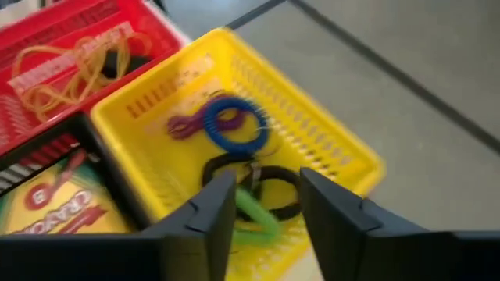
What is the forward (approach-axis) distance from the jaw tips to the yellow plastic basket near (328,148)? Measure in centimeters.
roughly 5.8 cm

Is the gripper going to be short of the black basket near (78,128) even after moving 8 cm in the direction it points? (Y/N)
N

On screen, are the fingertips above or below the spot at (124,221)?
above

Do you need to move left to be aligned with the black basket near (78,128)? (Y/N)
Y

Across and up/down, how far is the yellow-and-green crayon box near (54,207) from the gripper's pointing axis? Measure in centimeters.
13.3 cm to the left, 4.0 cm down

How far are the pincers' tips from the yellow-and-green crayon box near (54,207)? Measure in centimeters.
roughly 14.4 cm

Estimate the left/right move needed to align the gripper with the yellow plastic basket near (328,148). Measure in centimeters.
4.1 cm to the right

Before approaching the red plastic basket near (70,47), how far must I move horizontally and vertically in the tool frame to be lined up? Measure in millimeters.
178 mm to the left, 54 mm up

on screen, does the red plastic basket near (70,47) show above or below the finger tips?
above

